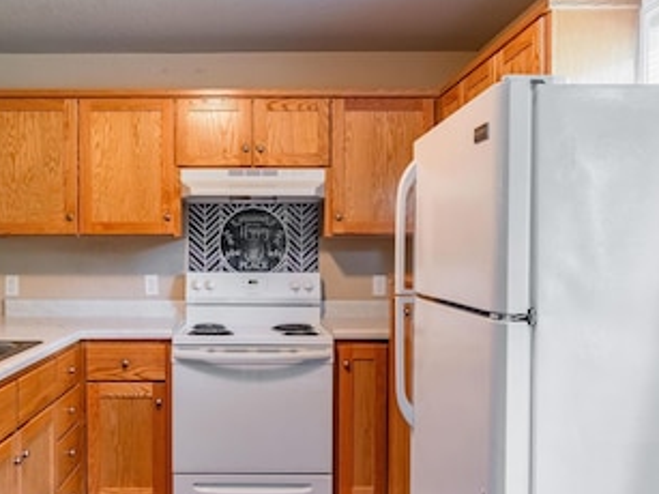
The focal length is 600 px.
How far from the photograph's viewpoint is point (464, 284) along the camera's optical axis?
4.69 ft

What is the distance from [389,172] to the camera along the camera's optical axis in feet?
10.3

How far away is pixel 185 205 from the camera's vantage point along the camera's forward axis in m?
3.26

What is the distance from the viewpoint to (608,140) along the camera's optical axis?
1272 millimetres

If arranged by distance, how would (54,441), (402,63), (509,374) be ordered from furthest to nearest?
(402,63), (54,441), (509,374)

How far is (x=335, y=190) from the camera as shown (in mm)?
3109

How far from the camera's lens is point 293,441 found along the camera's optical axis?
2.73 metres

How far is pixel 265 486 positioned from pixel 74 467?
87 cm

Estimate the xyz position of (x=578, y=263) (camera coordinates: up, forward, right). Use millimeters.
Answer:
(-35, 1261, 479)

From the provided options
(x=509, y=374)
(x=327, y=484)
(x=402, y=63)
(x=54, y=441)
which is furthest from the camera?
(x=402, y=63)

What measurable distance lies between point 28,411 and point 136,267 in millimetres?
1323

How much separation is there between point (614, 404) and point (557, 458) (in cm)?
16

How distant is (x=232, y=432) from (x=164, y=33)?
2.00m

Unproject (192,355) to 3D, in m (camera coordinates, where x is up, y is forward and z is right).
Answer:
(-0.50, 2.67, -0.64)

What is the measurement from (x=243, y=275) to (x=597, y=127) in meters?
2.29

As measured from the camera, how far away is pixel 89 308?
3210mm

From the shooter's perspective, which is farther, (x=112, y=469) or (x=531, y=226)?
(x=112, y=469)

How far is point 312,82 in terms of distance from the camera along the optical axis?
11.2 feet

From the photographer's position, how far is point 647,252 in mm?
1286

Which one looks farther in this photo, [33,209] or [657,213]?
[33,209]

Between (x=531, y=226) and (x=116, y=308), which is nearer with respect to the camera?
(x=531, y=226)

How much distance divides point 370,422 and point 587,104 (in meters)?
1.98

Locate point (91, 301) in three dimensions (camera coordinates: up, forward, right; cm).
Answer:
(-31, 321, -135)
